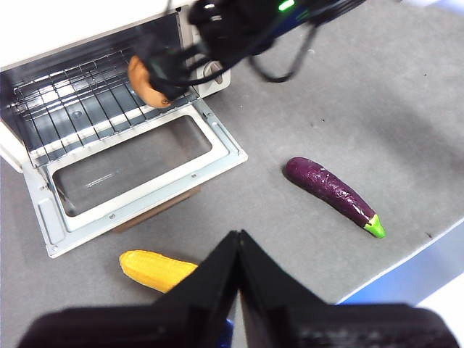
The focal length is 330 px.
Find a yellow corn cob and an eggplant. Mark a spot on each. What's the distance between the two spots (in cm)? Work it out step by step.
Yellow corn cob: at (160, 272), depth ≈ 40.5 cm
Eggplant: at (303, 172), depth ≈ 49.7 cm
Difference across the image ≈ 23.0 cm
Depth difference = 49.7 - 40.5 = 9.2 cm
Straight-line distance = √(difference across the image² + depth difference²) = √(23.0² + 9.2²) = 24.8 cm
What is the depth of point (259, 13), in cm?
28.7
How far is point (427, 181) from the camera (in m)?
0.524
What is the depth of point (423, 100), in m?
0.610
